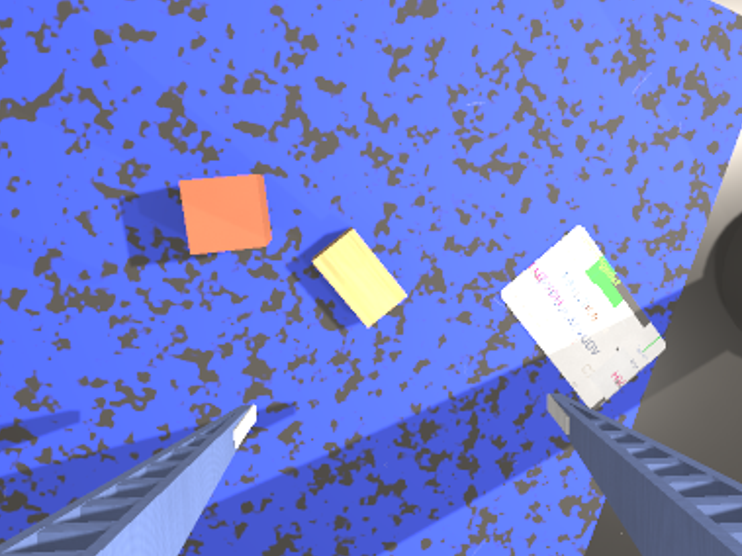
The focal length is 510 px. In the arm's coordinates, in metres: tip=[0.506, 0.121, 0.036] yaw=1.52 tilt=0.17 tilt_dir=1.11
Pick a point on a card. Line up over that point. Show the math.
Card: pixel (584, 318)
Going straight down, the gripper lands at: (374, 335)
Gap right in the picture: about 0.108 m
Gap up in the picture: about 0.000 m
Picture right, in the arm's axes = (cos(yaw), sin(yaw)) = (cos(1.52), sin(1.52)) = (0.051, 0.999)
Picture up, in the arm's axes = (-sin(yaw), cos(yaw)) = (-0.999, 0.051)
Move = gap right * picture right + gap up * picture up = 0.108 * (0.051, 0.999) + 0.000 * (-0.999, 0.051) = (0.006, 0.108) m
Goal = tip + move = (0.506, 0.121) + (0.006, 0.108) = (0.512, 0.229) m
Distance to move = sqrt(0.006^2 + 0.108^2) = 0.108 m
Lined up already (within 0.02 m)? 0.108 >= 0.02, so no
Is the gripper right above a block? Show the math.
Block: pixel (359, 277)
Going straight down, the gripper lands at: (374, 335)
Gap right in the picture: about -0.007 m
Gap up in the picture: about 0.031 m
Picture right, in the arm's axes = (cos(yaw), sin(yaw)) = (cos(1.52), sin(1.52)) = (0.051, 0.999)
Picture up, in the arm's axes = (-sin(yaw), cos(yaw)) = (-0.999, 0.051)
Move = gap right * picture right + gap up * picture up = -0.007 * (0.051, 0.999) + 0.031 * (-0.999, 0.051) = (-0.031, -0.005) m
Goal = tip + move = (0.506, 0.121) + (-0.031, -0.005) = (0.475, 0.116) m
Distance to move = sqrt((-0.031)^2 + (-0.005)^2) = 0.031 m
Lined up (within 0.02 m)? 0.031 >= 0.02, so no
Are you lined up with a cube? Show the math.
Cube: pixel (226, 214)
Going straight down, the gripper lands at: (374, 335)
Gap right in the picture: about -0.058 m
Gap up in the picture: about 0.062 m
Picture right, in the arm's axes = (cos(yaw), sin(yaw)) = (cos(1.52), sin(1.52)) = (0.051, 0.999)
Picture up, in the arm's axes = (-sin(yaw), cos(yaw)) = (-0.999, 0.051)
Move = gap right * picture right + gap up * picture up = -0.058 * (0.051, 0.999) + 0.062 * (-0.999, 0.051) = (-0.065, -0.055) m
Goal = tip + move = (0.506, 0.121) + (-0.065, -0.055) = (0.441, 0.066) m
Distance to move = sqrt((-0.065)^2 + (-0.055)^2) = 0.085 m
Lined up (within 0.02 m)? 0.085 >= 0.02, so no
